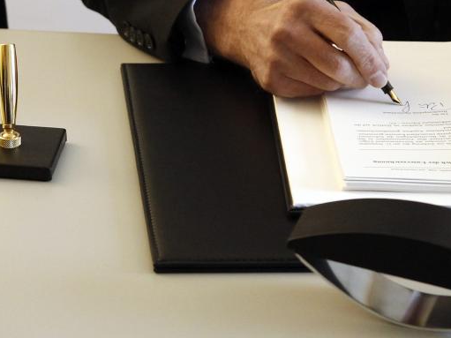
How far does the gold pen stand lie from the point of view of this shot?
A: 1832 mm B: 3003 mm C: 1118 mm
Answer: C: 1118 mm
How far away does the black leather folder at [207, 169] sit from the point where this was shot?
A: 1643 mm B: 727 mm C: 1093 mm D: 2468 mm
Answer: C: 1093 mm
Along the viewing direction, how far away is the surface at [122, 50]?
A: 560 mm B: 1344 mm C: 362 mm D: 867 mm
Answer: B: 1344 mm
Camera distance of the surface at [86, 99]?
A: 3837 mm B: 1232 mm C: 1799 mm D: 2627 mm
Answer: B: 1232 mm
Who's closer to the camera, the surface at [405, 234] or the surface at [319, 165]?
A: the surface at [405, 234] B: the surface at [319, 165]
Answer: A: the surface at [405, 234]
